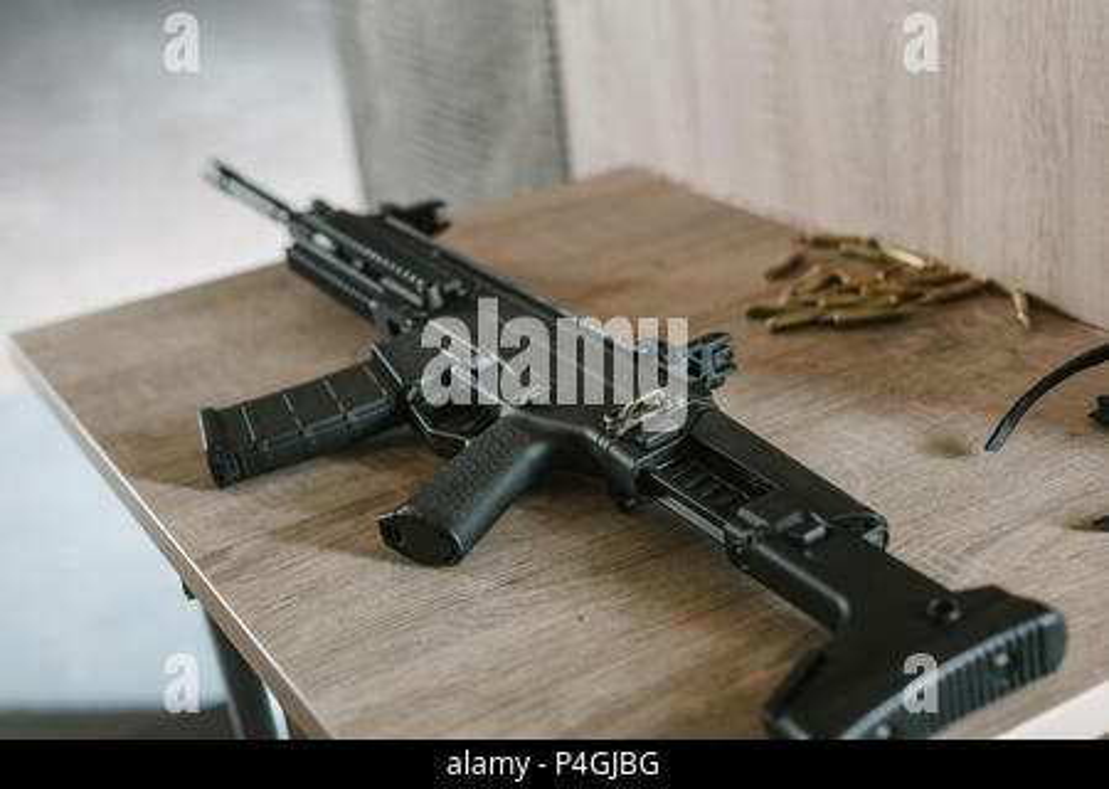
Query: From the camera's point of view, which is nearer: point 617,316 or point 678,662?
Result: Should be point 678,662.
Query: nearer the camera? the black assault rifle or point 775,282
Result: It looks like the black assault rifle is nearer.
Query: If I drew a straight line from point 617,316 to point 678,662, how long would it be? No need to be exact.
Result: They're about 0.5 m apart.
Query: Could you estimate how far point 550,558 is from the camera? No need to be exact.
Result: Close to 1.4 m.
